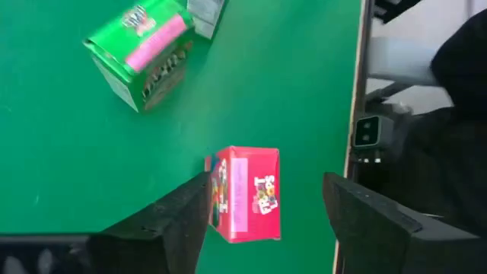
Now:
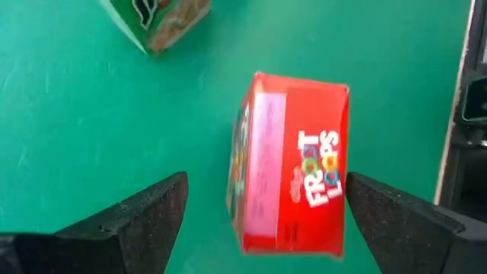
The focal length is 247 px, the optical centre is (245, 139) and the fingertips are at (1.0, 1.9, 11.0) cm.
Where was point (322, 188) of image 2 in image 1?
[268, 204]
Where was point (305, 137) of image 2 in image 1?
[258, 179]
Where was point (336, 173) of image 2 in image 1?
[274, 196]
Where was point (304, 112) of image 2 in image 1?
[257, 167]
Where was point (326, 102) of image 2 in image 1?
[267, 160]
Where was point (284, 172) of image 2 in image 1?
[249, 198]
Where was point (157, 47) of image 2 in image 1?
[147, 107]
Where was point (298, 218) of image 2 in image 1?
[257, 221]
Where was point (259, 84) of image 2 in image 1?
[233, 153]
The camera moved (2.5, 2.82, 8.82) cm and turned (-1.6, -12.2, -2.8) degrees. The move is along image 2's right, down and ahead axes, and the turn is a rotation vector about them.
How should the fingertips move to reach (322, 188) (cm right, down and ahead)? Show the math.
Match in image 1: (268, 204)
Lens distortion: small
Without the rotation = (268, 204) rotated by (1.6, 12.2, 2.8) degrees = (319, 202)
Shift in y = 202 - 188 = 14 px
Pixels from centre = 202 - 139 = 63 px
Depth = (focal length * move down - pixels from centre * move ahead) / shift = (247 * 2.82 - 63 * 8.82) / 14 = (696.54 - 555.66) / 14 = 140.88 / 14 = 10.1 cm
Right of the camera = (x - centre x) * depth / focal length = (322 - 245) * 10.1 / 247 = 3.1 cm
Down from the camera = (y - centre y) * depth / focal length = (188 - 139) * 10.1 / 247 = 2.0 cm
Offset = (right, down, depth) - fingertips = (3.1, 2.0, 10.1) - (1.0, 1.9, 11.0) = (2.1, 0.1, -0.9) cm
If I closed now, would that point be between the fingertips? maybe
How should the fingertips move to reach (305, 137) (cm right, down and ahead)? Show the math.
Match in image 1: (258, 179)
Lens distortion: small
Without the rotation = (258, 179) rotated by (1.6, 12.2, 2.8) degrees = (310, 175)
Shift in y = 175 - 137 = 38 px
Pixels from centre = 175 - 139 = 36 px
Depth = (focal length * move down - pixels from centre * move ahead) / shift = (247 * 2.82 - 36 * 8.82) / 38 = (696.54 - 317.52) / 38 = 379.02 / 38 = 10.0 cm
Right of the camera = (x - centre x) * depth / focal length = (305 - 245) * 10.0 / 247 = 2.4 cm
Down from the camera = (y - centre y) * depth / focal length = (137 - 139) * 10.0 / 247 = -0.1 cm
Offset = (right, down, depth) - fingertips = (2.4, -0.1, 10.0) - (1.0, 1.9, 11.0) = (1.4, -2.0, -1.0) cm
If I closed now, would that point be between the fingertips? no
